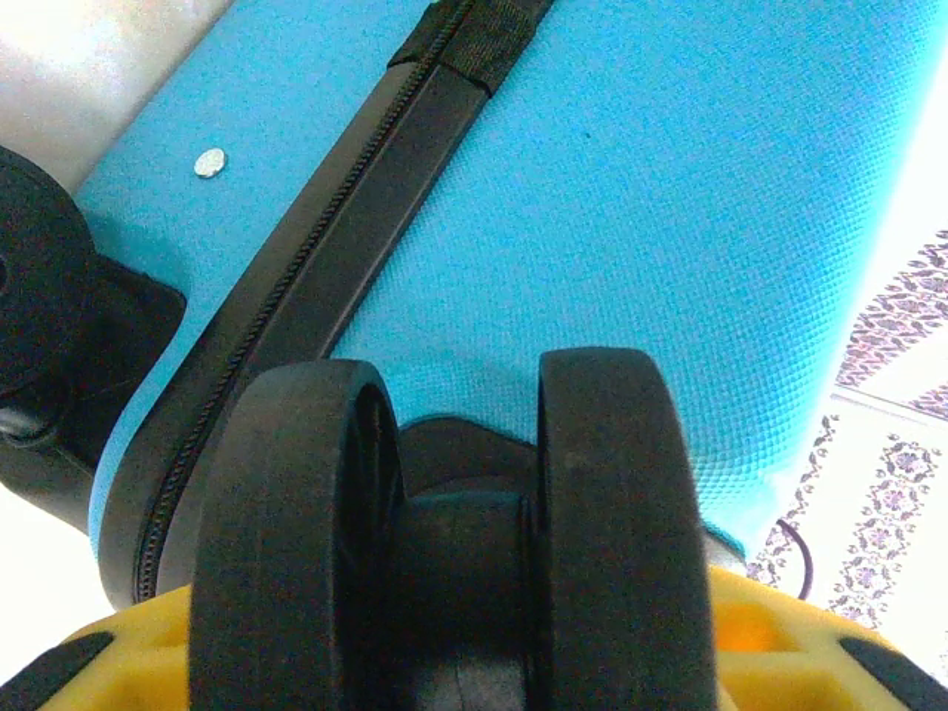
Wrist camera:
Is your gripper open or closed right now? My gripper is open, with its yellow fingers wide apart.
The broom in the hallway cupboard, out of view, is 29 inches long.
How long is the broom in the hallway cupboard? The broom is 29 inches long.
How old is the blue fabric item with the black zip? I can't tell its age from a photo.
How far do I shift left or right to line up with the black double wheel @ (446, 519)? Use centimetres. 0.3 cm to the left
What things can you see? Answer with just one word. Suitcase
